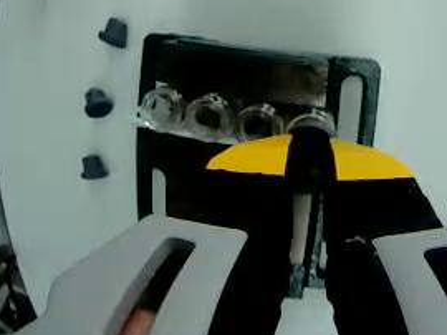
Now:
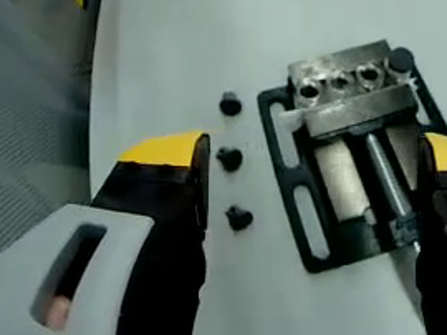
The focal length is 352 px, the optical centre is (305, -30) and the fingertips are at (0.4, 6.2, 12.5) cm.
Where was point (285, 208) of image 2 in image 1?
[137, 181]
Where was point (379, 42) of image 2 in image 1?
[319, 65]
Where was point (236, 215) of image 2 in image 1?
[93, 167]
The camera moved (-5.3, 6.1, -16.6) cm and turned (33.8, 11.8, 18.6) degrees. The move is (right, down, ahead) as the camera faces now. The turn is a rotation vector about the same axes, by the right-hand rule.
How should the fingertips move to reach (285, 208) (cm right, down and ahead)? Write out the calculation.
Match in image 1: (137, 181)
Lens distortion: too large to triangulate
Depth ~ 20.9 cm
Right of the camera ~ -1.4 cm
Down from the camera ~ 16.8 cm
From the fingertips = (right, down, depth) - fingertips = (-1.4, 16.8, 20.9) - (0.4, 6.2, 12.5) = (-1.8, 10.6, 8.4) cm
If I closed now, would that point be between the fingertips? no
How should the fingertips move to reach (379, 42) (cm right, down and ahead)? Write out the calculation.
Match in image 1: (319, 65)
Lens distortion: small
Corrected for the turn = (319, 65) rotated by (-33.8, -11.8, -18.6) degrees = (323, 368)
Shift in y = 368 - 42 = 326 px
Pixels from centre = 368 - (-30) = 398 px
Depth = (focal length * move down - pixels from centre * move ahead) / shift = (352 * 6.1 - 398 * (-16.6)) / 326 = (2147.2 - (-6606.8)) / 326 = 8754 / 326 = 26.9 cm
Right of the camera ~ 5.9 cm
Down from the camera ~ 5.6 cm
From the fingertips = (right, down, depth) - fingertips = (5.9, 5.6, 26.9) - (0.4, 6.2, 12.5) = (5.5, -0.6, 14.4) cm
If I closed now, would that point be between the fingertips? no
